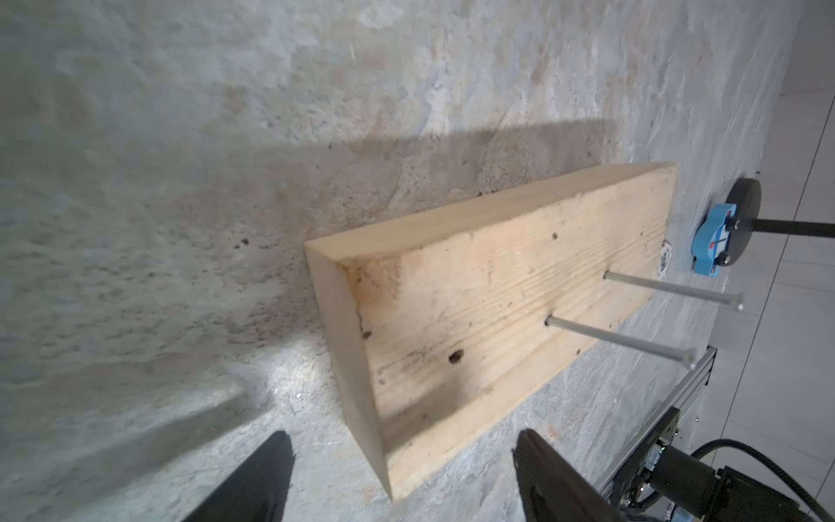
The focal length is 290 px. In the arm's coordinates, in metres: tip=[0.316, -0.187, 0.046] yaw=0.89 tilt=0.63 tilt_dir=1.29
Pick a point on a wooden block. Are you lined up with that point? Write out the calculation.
Wooden block: at (439, 287)
Going straight down, the gripper lands at: (405, 438)
Error right in the picture ≈ 0.008 m
Error up in the picture ≈ 0.048 m
Picture right, in the arm's axes = (cos(yaw), sin(yaw)) = (cos(0.89), sin(0.89)) = (0.629, 0.777)
Picture up, in the arm's axes = (-sin(yaw), cos(yaw)) = (-0.777, 0.629)
Move = error right × picture right + error up × picture up = 0.008 × (0.629, 0.777) + 0.048 × (-0.777, 0.629) = (-0.032, 0.036) m
Target = tip + move = (0.316, -0.187) + (-0.032, 0.036) = (0.284, -0.151) m
Distance to move = √((-0.032)² + 0.036²) = 0.048 m
Lined up (within 0.02 m)? 0.048 ≥ 0.02, so no
